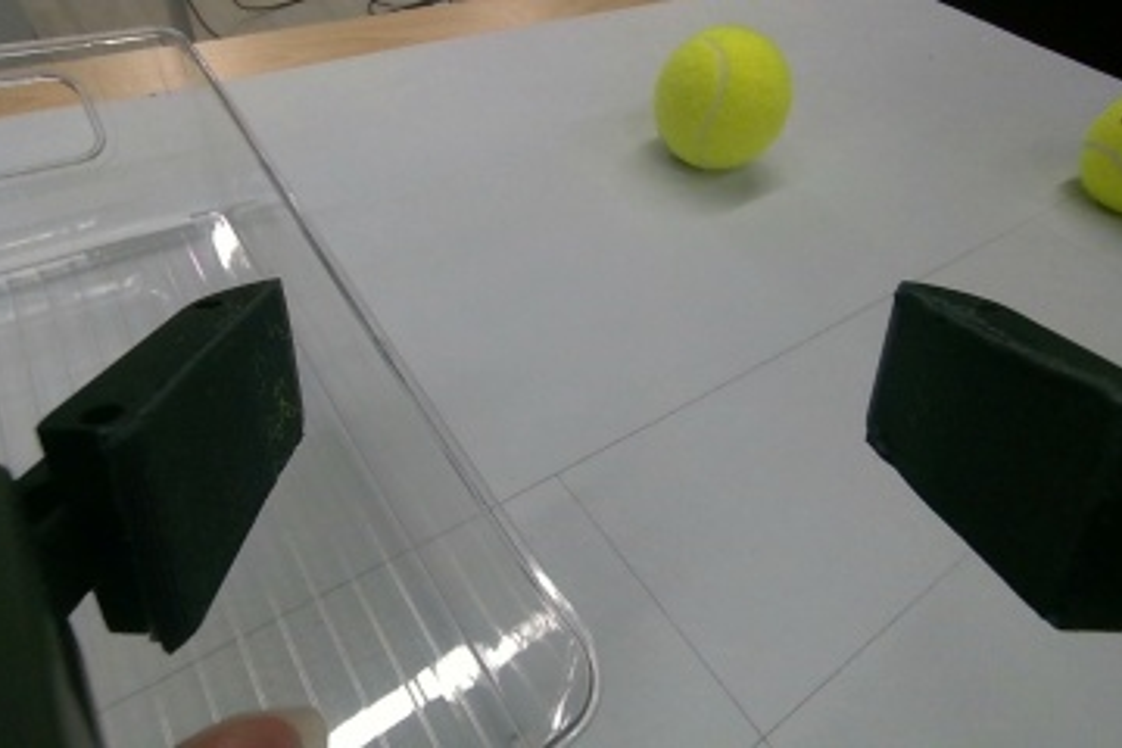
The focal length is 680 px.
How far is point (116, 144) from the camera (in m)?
0.255
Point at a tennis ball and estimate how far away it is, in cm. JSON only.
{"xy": [724, 82], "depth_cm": 30.4}
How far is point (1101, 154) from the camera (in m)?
0.345
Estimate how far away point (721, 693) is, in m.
0.175
